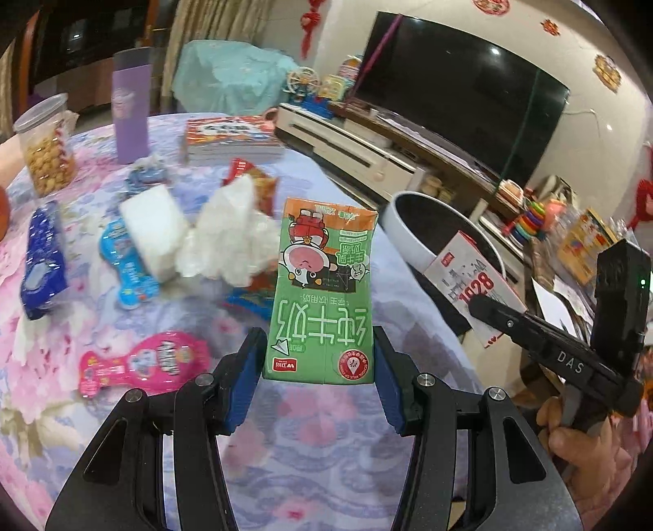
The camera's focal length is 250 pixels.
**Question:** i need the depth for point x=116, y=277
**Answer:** 6.7in

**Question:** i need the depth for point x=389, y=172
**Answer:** 49.5in

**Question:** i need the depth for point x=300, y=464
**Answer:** 4.8in

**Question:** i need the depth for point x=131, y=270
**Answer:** 6.8in

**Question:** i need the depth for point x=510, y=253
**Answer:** 35.8in

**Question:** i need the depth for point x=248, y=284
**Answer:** 6.5in

